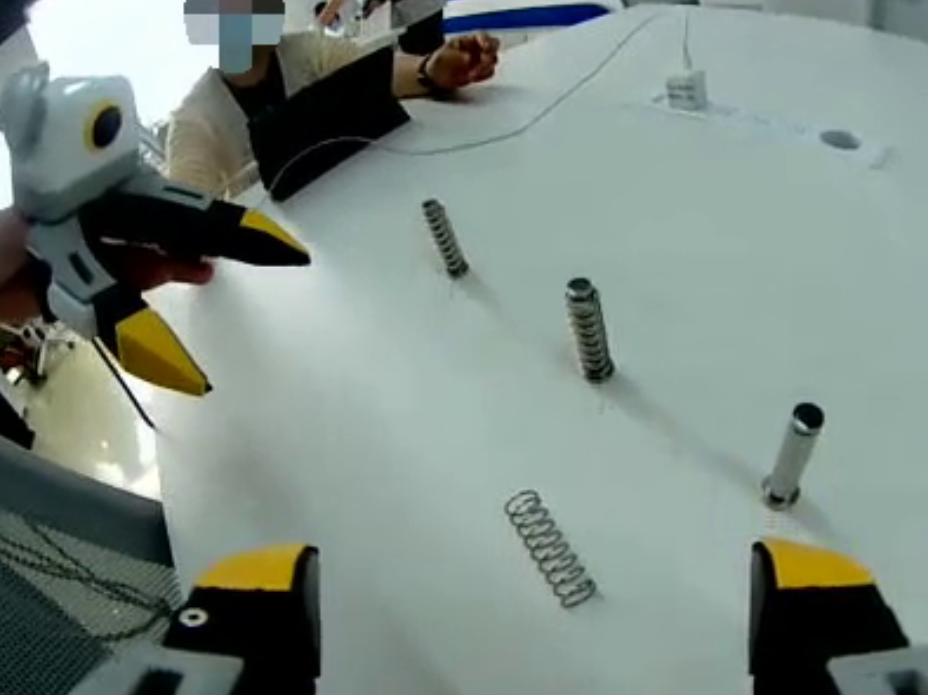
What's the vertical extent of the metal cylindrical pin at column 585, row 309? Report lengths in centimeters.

5.6

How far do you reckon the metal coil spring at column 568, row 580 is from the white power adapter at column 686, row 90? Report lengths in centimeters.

44.8

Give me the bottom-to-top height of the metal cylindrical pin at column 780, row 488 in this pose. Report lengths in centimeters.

5.7

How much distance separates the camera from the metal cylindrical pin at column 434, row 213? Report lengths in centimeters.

30.8

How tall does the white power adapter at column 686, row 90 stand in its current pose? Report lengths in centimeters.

3.9

